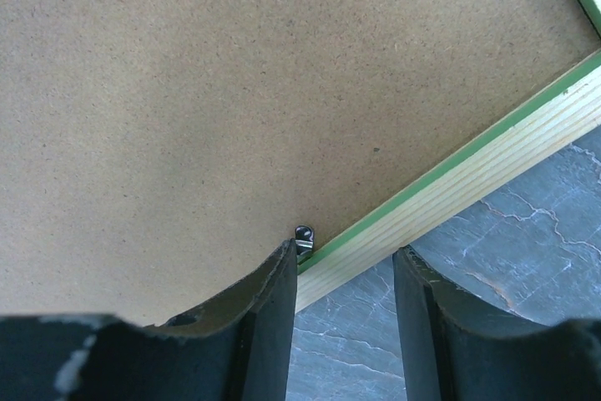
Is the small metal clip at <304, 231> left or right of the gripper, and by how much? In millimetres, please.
19 millimetres left to line up with the small metal clip at <304, 231>.
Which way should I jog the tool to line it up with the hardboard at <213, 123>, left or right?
My answer: left.
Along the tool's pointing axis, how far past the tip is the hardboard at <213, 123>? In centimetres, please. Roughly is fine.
3 centimetres in the pointing direction.
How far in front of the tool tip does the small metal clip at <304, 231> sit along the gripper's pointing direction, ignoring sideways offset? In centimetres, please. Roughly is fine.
About 1 centimetre.
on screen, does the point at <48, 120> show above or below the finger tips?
In the image, the point at <48, 120> is above the finger tips.
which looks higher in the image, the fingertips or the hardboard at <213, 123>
The hardboard at <213, 123> is higher in the image.
